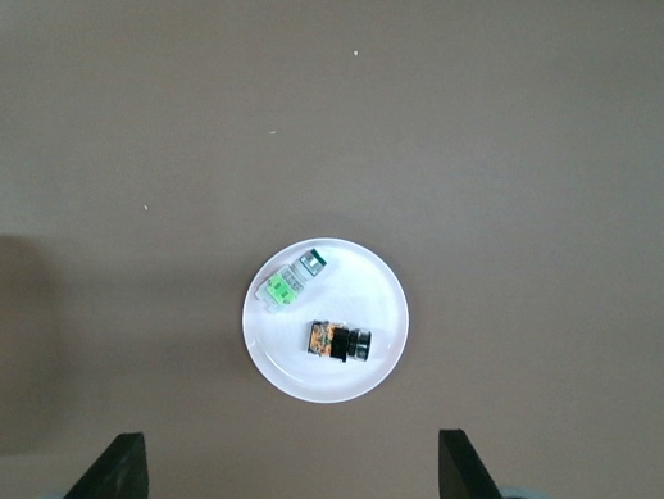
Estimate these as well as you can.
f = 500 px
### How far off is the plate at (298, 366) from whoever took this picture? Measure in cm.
About 56.5cm.

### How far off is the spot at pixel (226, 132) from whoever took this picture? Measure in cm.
About 56.1cm.

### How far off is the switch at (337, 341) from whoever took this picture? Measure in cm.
About 53.7cm.

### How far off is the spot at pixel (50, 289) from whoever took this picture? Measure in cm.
About 56.4cm.

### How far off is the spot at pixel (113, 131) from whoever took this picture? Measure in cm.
About 56.0cm.

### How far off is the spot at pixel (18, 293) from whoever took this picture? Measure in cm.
About 56.4cm.

